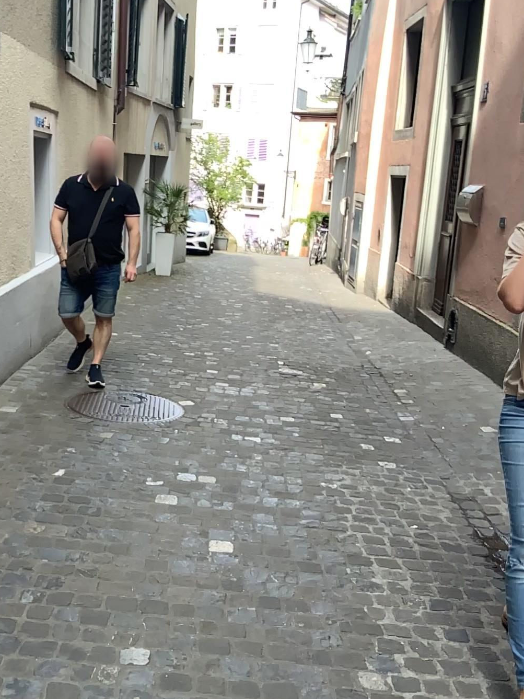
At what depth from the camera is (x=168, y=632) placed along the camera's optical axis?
8.52 ft

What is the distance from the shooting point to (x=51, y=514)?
11.0 ft

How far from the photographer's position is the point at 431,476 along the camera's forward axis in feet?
14.3

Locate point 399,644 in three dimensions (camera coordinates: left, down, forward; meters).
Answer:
(-0.44, 0.94, 2.71)

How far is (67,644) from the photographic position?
246cm

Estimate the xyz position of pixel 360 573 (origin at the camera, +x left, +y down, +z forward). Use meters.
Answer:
(-0.37, 0.84, 3.17)

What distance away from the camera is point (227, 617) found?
8.98ft

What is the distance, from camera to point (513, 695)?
250cm

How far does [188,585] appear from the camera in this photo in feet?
9.55

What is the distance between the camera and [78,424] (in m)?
4.54

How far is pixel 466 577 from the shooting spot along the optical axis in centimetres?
323

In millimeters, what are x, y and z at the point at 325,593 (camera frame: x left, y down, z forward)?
(-222, 861, 2984)
